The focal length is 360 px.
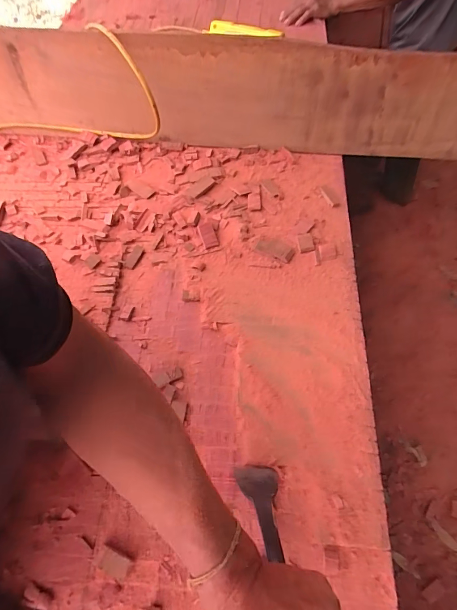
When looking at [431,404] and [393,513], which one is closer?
[393,513]

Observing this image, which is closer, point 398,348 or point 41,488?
point 41,488

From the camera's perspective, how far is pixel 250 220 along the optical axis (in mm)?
654

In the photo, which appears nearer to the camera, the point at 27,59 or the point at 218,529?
the point at 218,529

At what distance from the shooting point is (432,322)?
1.61 metres

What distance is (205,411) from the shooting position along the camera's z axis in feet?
1.62

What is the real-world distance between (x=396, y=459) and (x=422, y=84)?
1.24 meters

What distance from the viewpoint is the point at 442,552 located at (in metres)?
1.18

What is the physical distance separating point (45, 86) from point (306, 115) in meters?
0.51

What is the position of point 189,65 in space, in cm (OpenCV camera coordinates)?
(-7.0, -42.6, 63.7)

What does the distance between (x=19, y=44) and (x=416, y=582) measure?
1761 millimetres

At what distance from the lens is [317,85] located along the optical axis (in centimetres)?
65.1

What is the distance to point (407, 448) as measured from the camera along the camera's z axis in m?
1.35

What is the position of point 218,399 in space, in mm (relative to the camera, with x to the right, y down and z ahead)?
(-14, 132, 500)

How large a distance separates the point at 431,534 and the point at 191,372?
48.11 inches

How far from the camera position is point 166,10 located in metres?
1.10

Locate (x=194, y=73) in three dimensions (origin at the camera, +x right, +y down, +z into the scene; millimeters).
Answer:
(-62, -419, 649)

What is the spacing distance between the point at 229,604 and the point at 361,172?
2.09 m

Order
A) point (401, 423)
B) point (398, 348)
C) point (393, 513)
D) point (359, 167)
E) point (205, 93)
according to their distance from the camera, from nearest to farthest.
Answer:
point (205, 93) → point (393, 513) → point (401, 423) → point (398, 348) → point (359, 167)

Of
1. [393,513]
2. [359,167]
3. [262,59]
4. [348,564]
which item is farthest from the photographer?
[359,167]

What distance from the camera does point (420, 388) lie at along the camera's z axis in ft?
4.90

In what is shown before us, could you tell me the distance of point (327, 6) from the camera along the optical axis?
3.535ft
